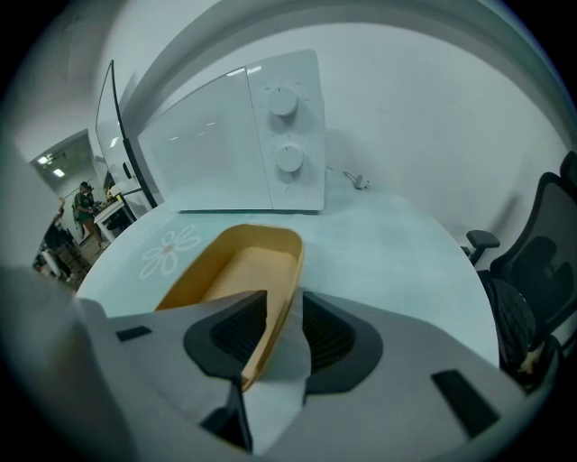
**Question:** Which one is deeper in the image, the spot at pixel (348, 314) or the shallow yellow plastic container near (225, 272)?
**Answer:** The shallow yellow plastic container near (225, 272).

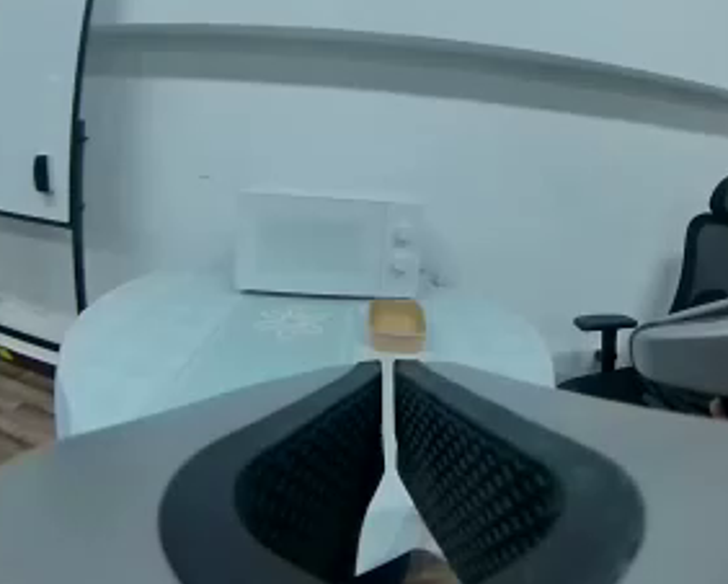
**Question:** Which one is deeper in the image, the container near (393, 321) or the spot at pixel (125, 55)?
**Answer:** The spot at pixel (125, 55).

